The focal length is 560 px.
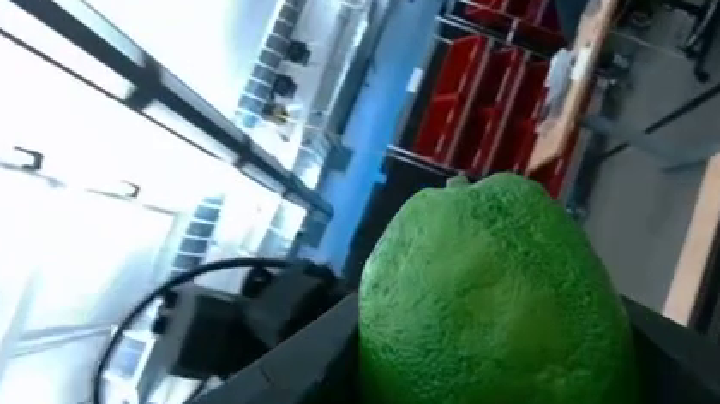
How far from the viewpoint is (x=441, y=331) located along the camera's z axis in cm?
8.0

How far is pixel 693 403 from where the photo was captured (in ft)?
0.217

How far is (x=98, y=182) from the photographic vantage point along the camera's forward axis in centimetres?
344.2

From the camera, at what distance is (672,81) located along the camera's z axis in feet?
10.923

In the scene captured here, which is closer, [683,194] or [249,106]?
[683,194]

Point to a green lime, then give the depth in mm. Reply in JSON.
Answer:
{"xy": [494, 346], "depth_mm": 77}

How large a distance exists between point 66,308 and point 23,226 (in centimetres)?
68.0

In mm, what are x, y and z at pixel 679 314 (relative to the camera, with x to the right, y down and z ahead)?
(422, 148, 679)

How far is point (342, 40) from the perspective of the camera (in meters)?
4.782

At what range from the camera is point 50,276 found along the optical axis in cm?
332.0

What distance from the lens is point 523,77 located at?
4.381 metres

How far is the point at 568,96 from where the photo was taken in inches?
99.77

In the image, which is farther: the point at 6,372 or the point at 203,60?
the point at 203,60

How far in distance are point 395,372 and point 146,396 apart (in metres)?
4.556

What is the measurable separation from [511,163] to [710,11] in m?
1.821

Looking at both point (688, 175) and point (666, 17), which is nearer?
point (688, 175)

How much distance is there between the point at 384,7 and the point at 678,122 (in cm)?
290.1

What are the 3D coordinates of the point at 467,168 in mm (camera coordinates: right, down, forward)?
(876, -270, 4436)
